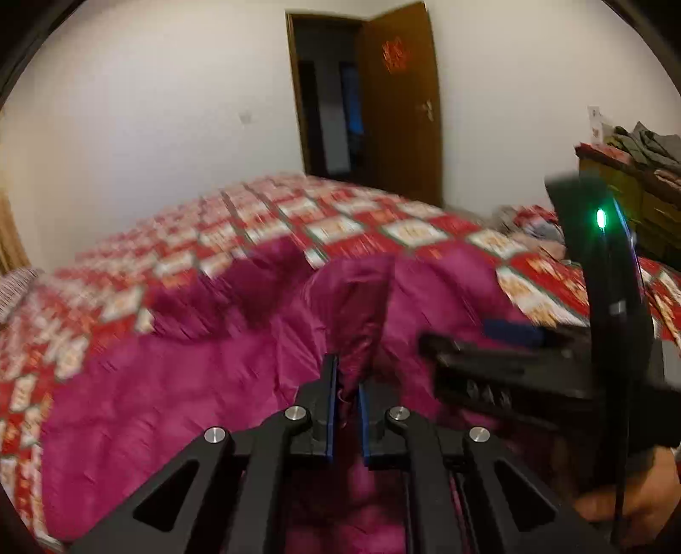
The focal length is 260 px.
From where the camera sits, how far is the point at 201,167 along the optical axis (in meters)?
1.577

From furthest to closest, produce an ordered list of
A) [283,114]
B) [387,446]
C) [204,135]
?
[283,114]
[204,135]
[387,446]

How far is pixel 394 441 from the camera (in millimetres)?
71

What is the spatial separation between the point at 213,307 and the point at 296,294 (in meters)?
0.080

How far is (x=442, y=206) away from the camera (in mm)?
2079

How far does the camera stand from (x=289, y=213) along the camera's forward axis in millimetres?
543

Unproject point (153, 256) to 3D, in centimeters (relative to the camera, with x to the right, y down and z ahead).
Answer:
(-41.2, -8.1, 45.7)

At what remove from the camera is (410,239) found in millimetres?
374

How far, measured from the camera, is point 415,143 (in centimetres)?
189.1

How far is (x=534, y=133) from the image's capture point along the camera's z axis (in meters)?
1.064

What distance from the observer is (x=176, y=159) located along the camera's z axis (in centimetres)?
143.4

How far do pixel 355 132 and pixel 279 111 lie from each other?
2.213 metres

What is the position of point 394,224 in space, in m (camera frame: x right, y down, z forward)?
(0.086, -0.117, 0.429)

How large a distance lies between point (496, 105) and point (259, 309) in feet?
6.345

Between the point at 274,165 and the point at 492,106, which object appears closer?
the point at 492,106

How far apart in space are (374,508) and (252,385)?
0.118 meters

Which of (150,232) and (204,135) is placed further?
(204,135)

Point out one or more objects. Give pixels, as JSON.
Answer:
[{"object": "wooden cabinet", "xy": [630, 192]}]
